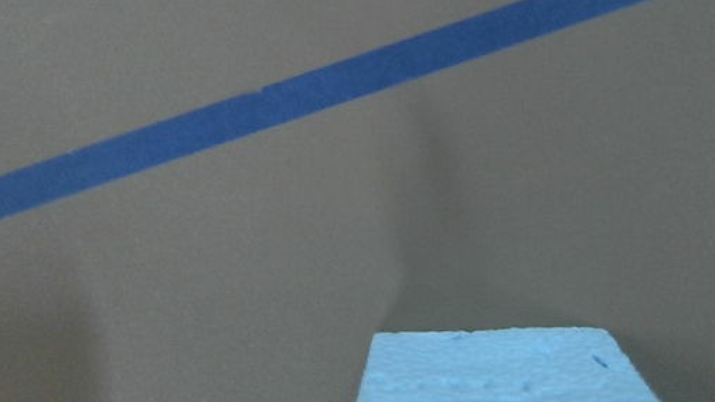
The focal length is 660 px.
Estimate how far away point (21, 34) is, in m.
0.159
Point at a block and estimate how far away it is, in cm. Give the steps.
Location: (506, 388)
Edges: (360, 389), (649, 389)
Span in the image = 649 - 360 = 289 px
Physical span ≈ 5.8 cm
Distance from the camera = focal length · physical span / span in the image = 660 · 5.8 / 289 = 13.2 cm
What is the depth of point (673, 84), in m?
0.166
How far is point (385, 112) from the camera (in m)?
0.163
